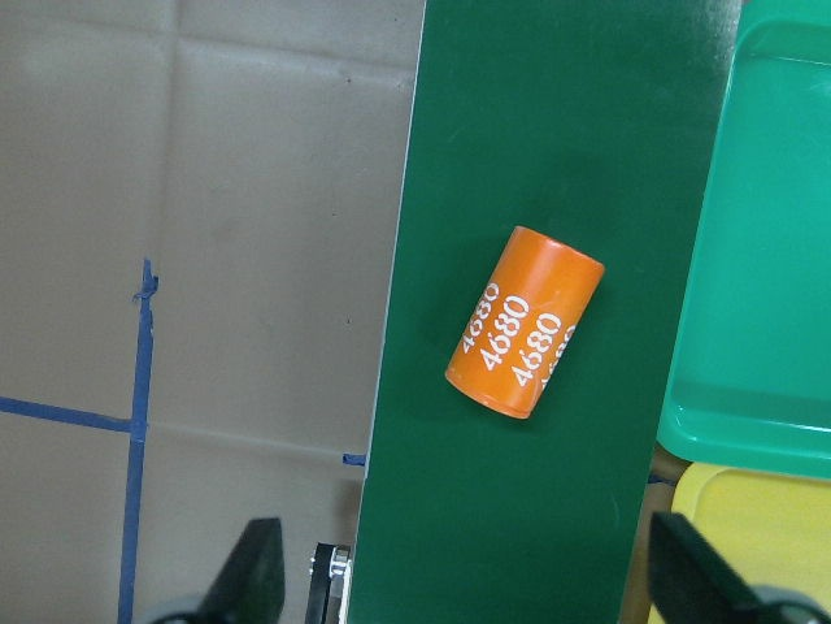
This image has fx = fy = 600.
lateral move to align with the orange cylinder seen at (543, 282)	4.4 cm right
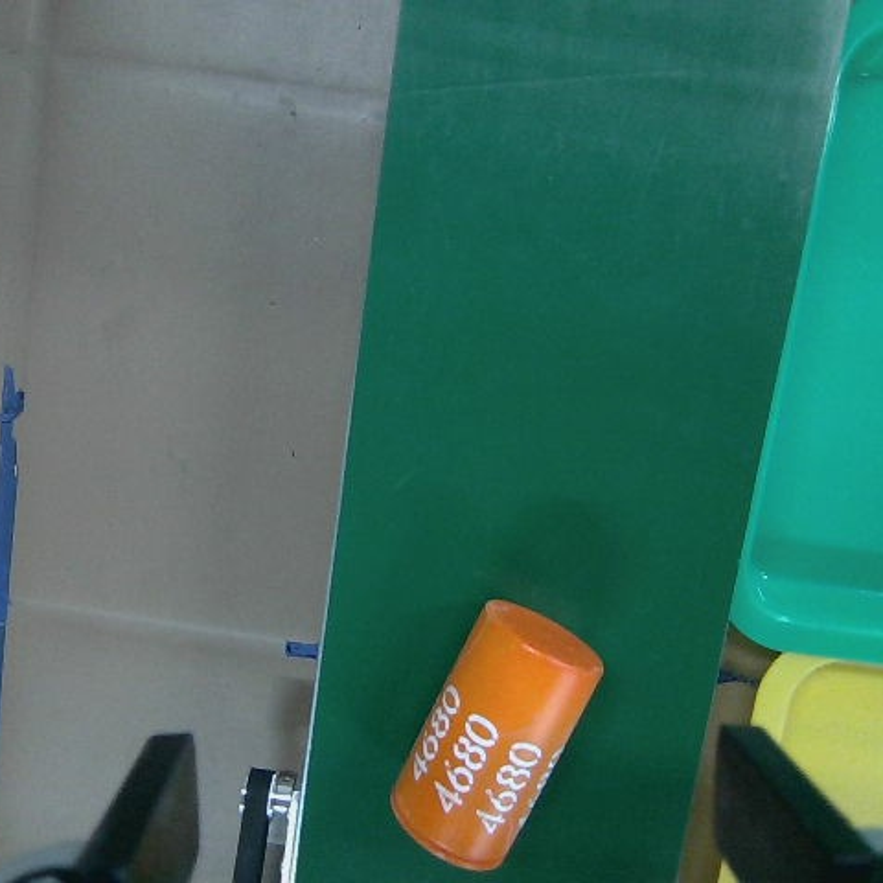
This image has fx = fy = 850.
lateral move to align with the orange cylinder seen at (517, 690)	3.0 cm right
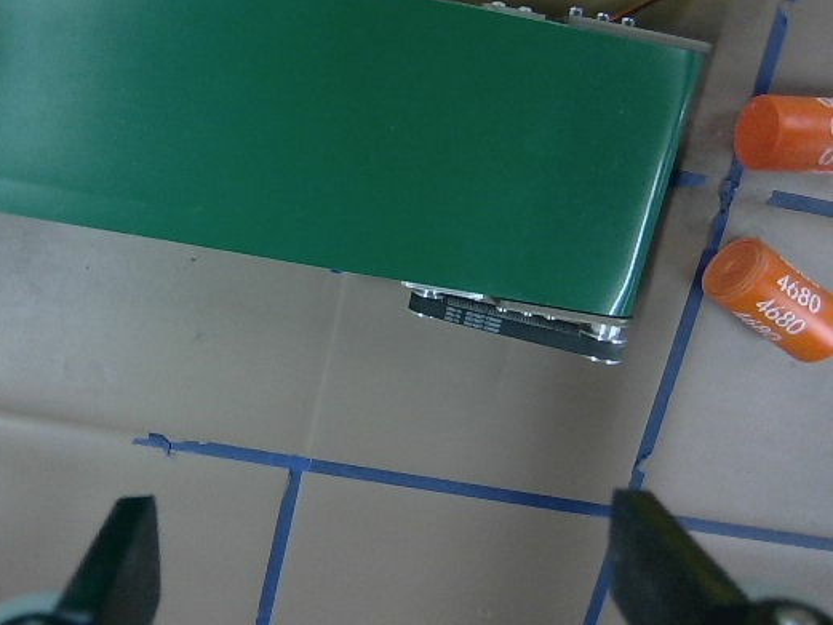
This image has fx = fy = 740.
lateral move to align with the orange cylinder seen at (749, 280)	24.7 cm right
